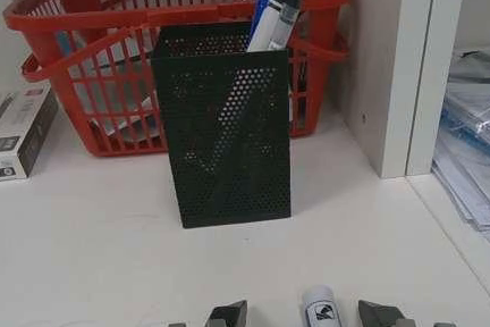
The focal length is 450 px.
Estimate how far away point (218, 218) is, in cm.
28.7
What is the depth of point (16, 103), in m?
0.412
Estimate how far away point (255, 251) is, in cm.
27.0
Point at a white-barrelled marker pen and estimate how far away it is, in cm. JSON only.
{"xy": [322, 321], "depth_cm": 20.5}
